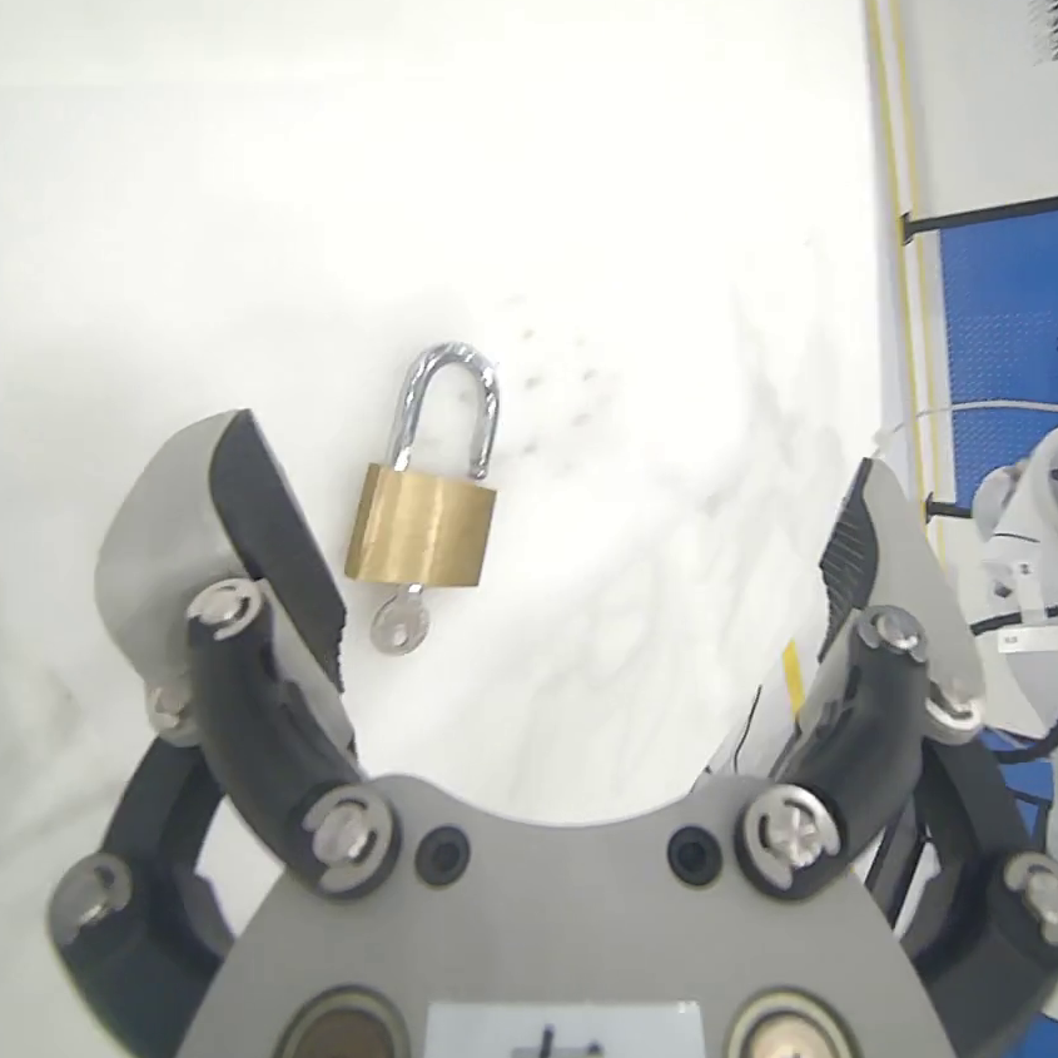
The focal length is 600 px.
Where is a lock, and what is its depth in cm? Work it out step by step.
Location: (418, 536)
Opposite edges: (395, 653), (459, 342)
Apparent size = sqrt((459 - 395)^2 + (653 - 342)^2) = 318 px
Physical size: about 10.3 cm
Depth = focal length * physical size / apparent size = 600 * 10.3 / 318 = 19.4 cm
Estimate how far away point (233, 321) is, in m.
0.148
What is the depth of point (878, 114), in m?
2.368
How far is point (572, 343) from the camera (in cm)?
24.0
